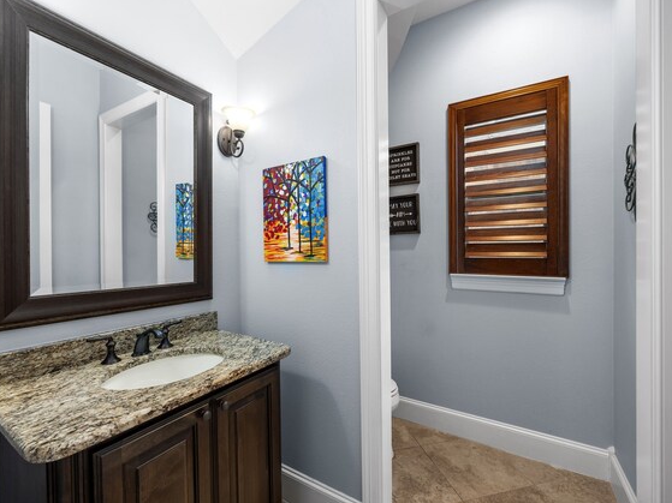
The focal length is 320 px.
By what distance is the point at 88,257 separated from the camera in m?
1.34

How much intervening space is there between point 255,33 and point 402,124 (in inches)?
46.1

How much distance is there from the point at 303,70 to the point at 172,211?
968mm

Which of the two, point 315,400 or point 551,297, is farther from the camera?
point 551,297

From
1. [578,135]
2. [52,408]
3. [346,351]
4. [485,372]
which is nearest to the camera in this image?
[52,408]

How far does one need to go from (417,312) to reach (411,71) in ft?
5.88

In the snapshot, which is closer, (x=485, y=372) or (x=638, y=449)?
(x=638, y=449)

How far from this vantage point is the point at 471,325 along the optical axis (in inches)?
86.2

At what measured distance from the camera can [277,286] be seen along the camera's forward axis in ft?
5.75

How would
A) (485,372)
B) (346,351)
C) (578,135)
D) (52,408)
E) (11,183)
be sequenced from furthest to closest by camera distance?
1. (485,372)
2. (578,135)
3. (346,351)
4. (11,183)
5. (52,408)

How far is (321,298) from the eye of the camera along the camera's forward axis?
160 centimetres

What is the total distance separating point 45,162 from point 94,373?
80 centimetres

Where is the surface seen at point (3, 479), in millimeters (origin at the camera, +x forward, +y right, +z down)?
(1079, -1088, 747)

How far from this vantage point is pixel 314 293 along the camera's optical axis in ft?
5.31

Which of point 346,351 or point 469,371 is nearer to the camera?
point 346,351

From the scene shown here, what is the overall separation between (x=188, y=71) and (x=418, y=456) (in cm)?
259

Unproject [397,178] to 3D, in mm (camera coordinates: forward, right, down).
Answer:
(2436, 467, -555)

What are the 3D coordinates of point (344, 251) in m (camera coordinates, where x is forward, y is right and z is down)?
(1.52, 0.04, 0.00)

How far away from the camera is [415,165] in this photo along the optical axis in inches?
92.6

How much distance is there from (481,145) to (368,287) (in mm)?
1361

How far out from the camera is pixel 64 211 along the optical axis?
4.16 feet

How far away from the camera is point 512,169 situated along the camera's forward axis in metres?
2.00

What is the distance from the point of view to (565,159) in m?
1.84
